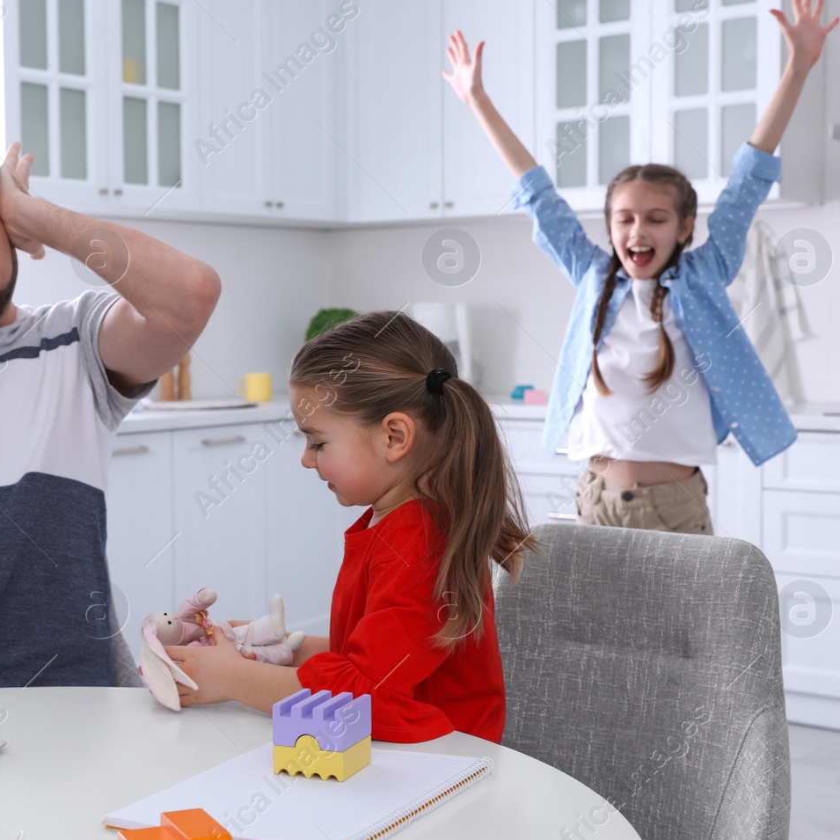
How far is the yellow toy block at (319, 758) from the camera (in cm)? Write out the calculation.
Opposite edges: (272, 756), (370, 759)
Physical span ≈ 8.2 cm
Apparent span = sqrt((370 - 272)^2 + (759 - 756)^2) = 98 px
Focal length ≈ 1240 px
Distance from the camera = focal length * physical span / apparent span = 1240 * 8.2 / 98 = 103.8 cm
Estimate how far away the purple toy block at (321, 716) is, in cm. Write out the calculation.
Opposite edges: (272, 715), (371, 724)
Physical span ≈ 8.4 cm
Apparent span = sqrt((371 - 272)^2 + (724 - 715)^2) = 99 px
Distance from the camera = focal length * physical span / apparent span = 1240 * 8.4 / 99 = 105.2 cm
